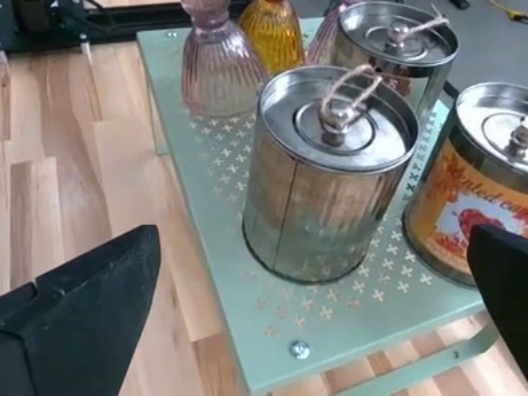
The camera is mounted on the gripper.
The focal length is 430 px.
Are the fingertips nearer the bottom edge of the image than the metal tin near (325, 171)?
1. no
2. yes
2. yes

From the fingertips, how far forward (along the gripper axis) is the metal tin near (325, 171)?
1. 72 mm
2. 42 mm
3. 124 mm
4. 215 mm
1. 72 mm

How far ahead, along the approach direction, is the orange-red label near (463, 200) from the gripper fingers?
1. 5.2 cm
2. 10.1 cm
2. 10.1 cm

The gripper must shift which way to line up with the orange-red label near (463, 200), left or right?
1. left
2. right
2. right

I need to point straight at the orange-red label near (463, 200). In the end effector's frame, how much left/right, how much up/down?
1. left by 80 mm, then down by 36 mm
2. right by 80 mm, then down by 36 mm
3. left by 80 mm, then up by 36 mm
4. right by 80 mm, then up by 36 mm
2. right by 80 mm, then down by 36 mm

